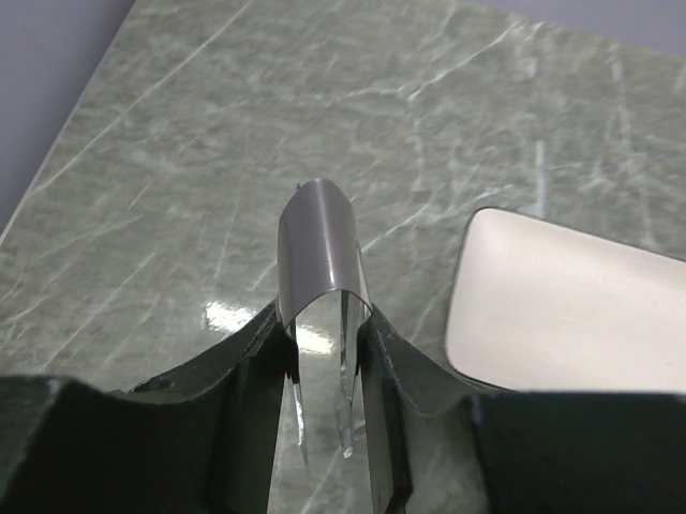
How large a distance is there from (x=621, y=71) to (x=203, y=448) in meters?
0.584

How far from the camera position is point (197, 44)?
1.469 feet

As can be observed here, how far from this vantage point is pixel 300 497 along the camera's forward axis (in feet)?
1.052

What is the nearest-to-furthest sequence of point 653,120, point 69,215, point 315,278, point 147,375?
point 315,278 → point 147,375 → point 69,215 → point 653,120

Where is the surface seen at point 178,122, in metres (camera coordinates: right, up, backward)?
(-0.163, 0.137, -0.416)

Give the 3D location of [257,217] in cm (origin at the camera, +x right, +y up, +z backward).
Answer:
(-7.8, 3.9, -39.0)

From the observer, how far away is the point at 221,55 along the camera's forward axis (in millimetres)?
445

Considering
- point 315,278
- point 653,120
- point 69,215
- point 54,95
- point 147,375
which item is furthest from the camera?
point 653,120

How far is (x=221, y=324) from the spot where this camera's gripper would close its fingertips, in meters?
0.233

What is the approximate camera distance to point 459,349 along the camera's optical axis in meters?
0.336

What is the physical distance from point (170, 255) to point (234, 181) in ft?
0.297

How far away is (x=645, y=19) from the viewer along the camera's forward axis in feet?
1.523

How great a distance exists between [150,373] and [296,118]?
0.902 feet

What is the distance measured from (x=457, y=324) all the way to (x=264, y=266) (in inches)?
6.84

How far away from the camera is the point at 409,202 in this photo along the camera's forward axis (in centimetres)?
40.4

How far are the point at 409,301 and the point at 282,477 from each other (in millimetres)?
177

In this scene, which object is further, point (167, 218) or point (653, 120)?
point (653, 120)

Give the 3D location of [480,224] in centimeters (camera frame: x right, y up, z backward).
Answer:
(12.3, 3.1, -37.1)

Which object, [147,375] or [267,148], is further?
[267,148]

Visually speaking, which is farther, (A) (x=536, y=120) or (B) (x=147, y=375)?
(A) (x=536, y=120)

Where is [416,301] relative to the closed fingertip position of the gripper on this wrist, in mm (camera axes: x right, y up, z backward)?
(73, -20, -225)

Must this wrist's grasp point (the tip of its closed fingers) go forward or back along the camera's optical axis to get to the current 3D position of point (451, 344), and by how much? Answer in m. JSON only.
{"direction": "forward", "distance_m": 0.185}

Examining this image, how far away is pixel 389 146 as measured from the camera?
423 mm

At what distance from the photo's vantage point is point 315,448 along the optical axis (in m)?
0.331

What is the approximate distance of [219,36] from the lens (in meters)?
0.453

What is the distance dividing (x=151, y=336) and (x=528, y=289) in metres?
0.329

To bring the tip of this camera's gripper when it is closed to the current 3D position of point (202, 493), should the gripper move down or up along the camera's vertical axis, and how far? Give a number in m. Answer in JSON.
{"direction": "down", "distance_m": 0.021}
